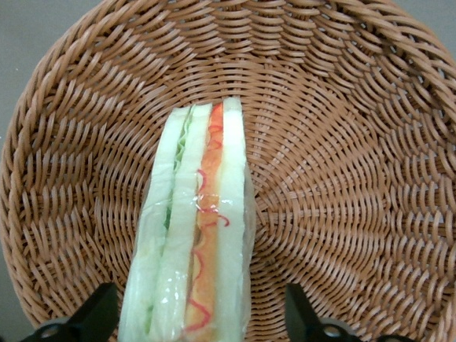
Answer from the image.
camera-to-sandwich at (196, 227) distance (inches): 5.3
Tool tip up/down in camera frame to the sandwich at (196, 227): up
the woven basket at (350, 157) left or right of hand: right
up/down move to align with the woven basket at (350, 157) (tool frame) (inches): 2.7 up
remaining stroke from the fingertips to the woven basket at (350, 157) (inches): 2.2
